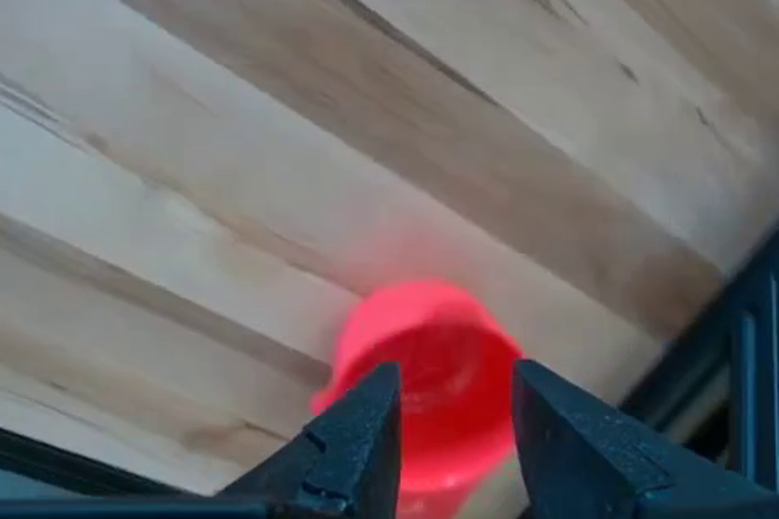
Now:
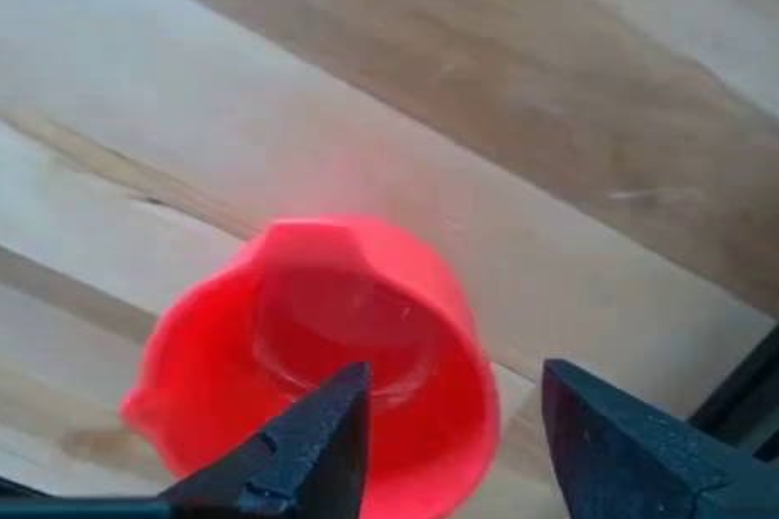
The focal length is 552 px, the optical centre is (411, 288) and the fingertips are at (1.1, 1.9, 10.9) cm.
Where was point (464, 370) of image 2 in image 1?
[500, 368]
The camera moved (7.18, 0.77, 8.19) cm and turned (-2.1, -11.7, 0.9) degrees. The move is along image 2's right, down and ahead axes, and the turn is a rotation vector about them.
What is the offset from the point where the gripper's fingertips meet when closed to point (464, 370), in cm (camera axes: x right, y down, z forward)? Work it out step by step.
Match in image 1: (500, 368)
Lens distortion: small
Without the rotation = (500, 368) rotated by (2.1, 11.7, -0.9) degrees = (622, 349)
Shift in x = 622 - 464 = 158 px
Pixels from centre = 622 - 411 = 211 px
Depth = (focal length × move right - pixels from centre × move ahead) / shift = (552 × 7.18 - 211 × 8.19) / 158 = (3963.36 - 1728.09) / 158 = 2235.27 / 158 = 14.1 cm
Right of the camera = (x - centre x) × depth / focal length = (464 - 411) × 14.1 / 552 = 1.4 cm
Down from the camera = (y - centre y) × depth / focal length = (370 - 288) × 14.1 / 552 = 2.1 cm
Offset = (right, down, depth) - fingertips = (1.4, 2.1, 14.1) - (1.1, 1.9, 10.9) = (0.3, 0.2, 3.2) cm
Between the fingers? no
